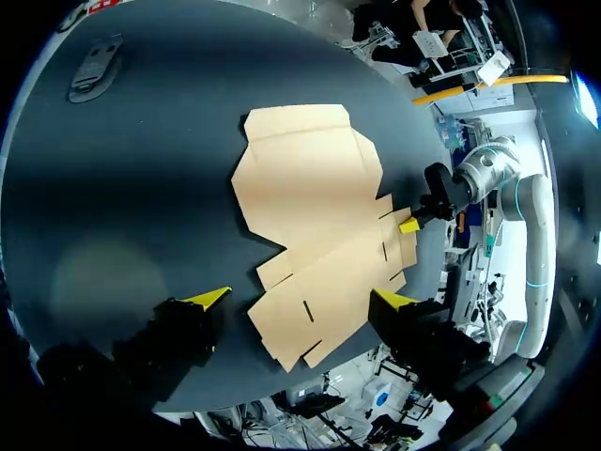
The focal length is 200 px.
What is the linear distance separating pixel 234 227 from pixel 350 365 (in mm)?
1989

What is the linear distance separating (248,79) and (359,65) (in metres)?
0.294

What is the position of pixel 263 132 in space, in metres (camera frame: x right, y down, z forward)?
(-0.048, -0.109, 0.226)

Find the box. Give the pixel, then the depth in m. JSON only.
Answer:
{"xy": [315, 208], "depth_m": 0.272}

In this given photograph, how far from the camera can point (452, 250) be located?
184.4 centimetres

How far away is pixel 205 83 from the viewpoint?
18.2 centimetres

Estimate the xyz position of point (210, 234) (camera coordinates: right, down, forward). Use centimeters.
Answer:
(-9.9, 1.5, 19.9)

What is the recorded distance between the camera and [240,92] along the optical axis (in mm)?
209

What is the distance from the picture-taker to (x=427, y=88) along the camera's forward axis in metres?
2.427

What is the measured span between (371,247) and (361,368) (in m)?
2.052

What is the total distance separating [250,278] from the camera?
0.225 meters

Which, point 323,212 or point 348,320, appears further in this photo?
point 348,320

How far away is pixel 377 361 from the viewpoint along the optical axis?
1.680 metres

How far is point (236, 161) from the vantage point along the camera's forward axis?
213mm

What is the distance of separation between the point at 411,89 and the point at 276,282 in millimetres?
3326

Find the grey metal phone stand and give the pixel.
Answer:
(95,66)

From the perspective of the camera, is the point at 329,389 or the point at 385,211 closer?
the point at 385,211

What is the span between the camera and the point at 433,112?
2.613 meters

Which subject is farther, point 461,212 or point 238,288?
point 461,212
